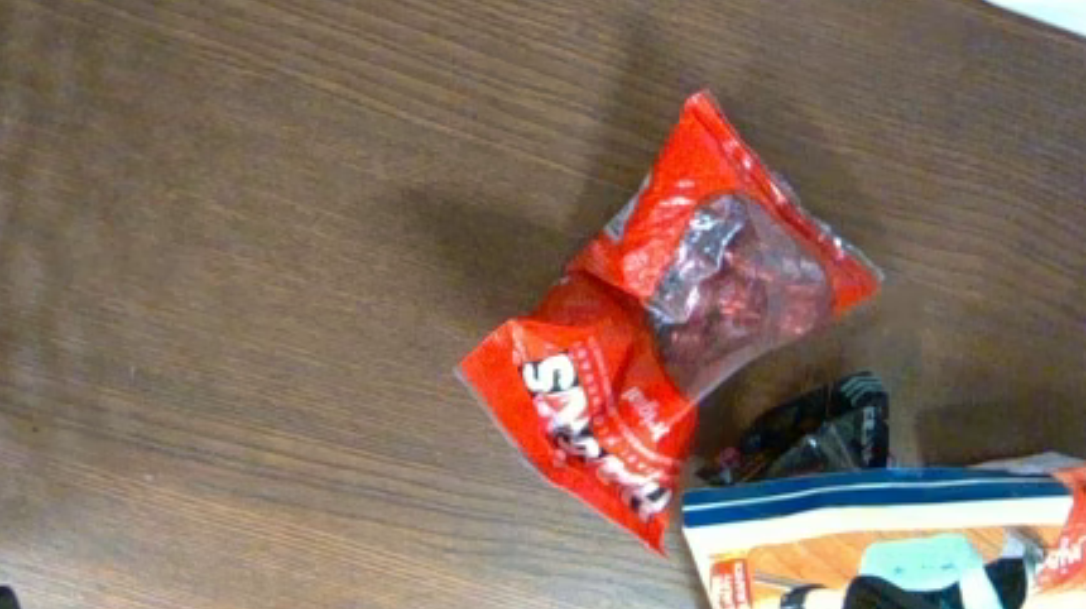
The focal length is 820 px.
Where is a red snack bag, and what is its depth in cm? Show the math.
Location: (716, 274)
Opposite edges: (544, 476), (790, 191)
Span in the image = √((790 − 544)² + (476 − 191)²) = 376 px
True span ≈ 14.1 cm
Distance from the camera = focal length × true span / span in the image = 820 × 14.1 / 376 = 30.8 cm
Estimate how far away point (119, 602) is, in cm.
35.9
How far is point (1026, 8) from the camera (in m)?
0.323
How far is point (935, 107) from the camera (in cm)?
33.3
